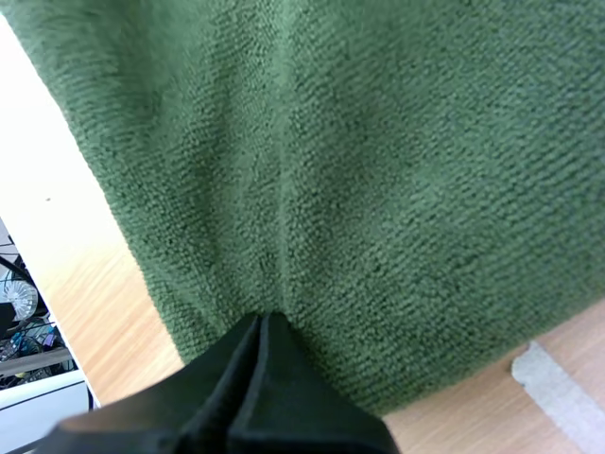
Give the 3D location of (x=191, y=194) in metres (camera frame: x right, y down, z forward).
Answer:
(-0.037, -0.011, 0.117)

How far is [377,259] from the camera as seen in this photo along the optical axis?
9.3 centimetres

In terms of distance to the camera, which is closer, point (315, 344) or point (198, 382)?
point (198, 382)

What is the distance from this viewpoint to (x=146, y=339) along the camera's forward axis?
6.04 inches

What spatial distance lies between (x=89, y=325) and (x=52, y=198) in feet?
0.223

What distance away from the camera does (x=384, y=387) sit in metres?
0.091

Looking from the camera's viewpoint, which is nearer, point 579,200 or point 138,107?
point 579,200

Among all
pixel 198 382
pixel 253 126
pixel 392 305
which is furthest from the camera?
pixel 253 126

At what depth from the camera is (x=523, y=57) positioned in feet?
0.278

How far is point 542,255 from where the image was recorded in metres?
0.079

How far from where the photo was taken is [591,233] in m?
0.077

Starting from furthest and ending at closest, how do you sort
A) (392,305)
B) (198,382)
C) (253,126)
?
(253,126)
(392,305)
(198,382)

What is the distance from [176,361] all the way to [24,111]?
6.34 inches

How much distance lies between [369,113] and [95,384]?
0.532ft

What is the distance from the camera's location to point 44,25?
11.8 centimetres

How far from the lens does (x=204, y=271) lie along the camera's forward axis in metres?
0.113

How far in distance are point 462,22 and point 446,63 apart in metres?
0.011

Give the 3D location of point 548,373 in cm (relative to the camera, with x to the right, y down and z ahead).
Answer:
(6.8, 4.0, 10.2)

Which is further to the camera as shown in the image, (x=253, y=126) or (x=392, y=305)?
(x=253, y=126)

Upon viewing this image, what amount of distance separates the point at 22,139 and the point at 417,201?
0.211m

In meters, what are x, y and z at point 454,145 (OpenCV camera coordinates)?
(0.037, -0.021, 0.091)

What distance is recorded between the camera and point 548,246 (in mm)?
78

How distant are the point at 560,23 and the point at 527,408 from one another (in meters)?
0.100
